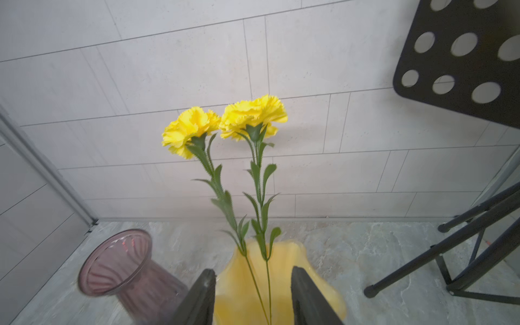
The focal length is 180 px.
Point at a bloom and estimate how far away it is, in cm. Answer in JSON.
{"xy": [264, 111], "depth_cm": 18.0}
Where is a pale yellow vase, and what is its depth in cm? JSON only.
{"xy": [237, 301], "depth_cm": 22.5}
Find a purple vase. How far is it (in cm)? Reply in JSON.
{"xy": [120, 271], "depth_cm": 29.4}
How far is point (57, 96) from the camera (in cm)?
42.4
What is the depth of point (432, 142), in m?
0.390
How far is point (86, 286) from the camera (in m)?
0.256
